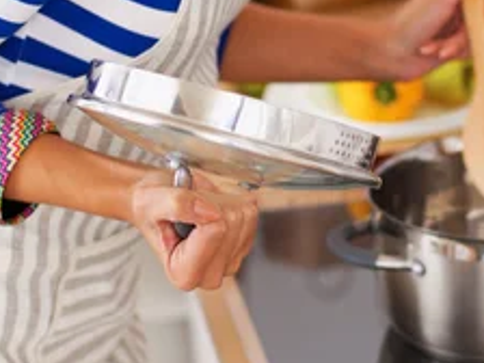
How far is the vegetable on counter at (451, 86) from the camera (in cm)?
176.5
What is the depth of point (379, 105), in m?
1.731
